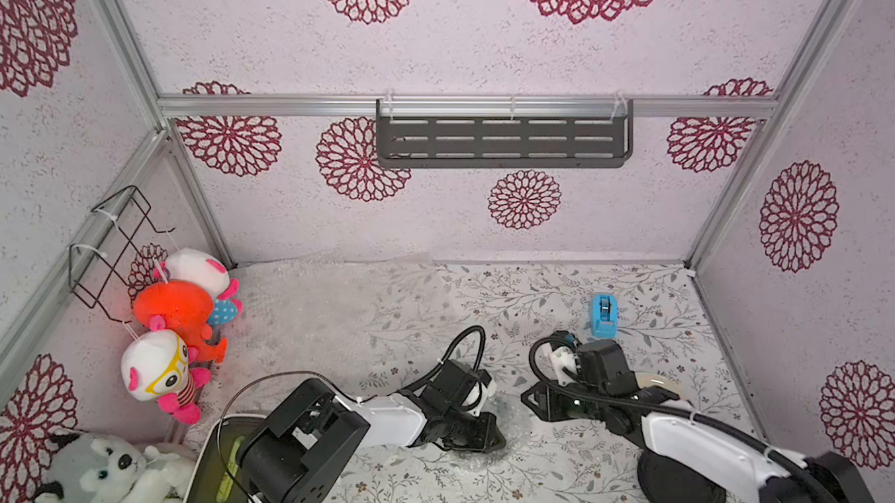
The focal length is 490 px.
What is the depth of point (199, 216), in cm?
113.6
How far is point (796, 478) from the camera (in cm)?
46.5
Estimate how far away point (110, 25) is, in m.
0.813
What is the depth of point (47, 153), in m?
0.703
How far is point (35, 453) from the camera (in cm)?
69.0
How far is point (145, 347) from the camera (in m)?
0.827
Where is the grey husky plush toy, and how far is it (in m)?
(145, 487), 0.772 m
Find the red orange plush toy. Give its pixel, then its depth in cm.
(179, 307), 89.8 cm
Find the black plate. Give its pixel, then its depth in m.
(675, 502), 0.842 m
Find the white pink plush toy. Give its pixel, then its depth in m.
(200, 268), 0.961 m
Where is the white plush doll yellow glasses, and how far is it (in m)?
(155, 365), 0.814 m
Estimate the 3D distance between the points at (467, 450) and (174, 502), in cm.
49.8
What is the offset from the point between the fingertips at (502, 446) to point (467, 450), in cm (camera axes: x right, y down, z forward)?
-7.0, -1.4, -7.7
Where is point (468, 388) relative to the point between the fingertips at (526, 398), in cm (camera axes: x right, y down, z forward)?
-11.1, -3.2, -9.7
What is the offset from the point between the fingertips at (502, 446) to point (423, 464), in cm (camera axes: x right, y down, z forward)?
-14.8, 3.3, -0.7
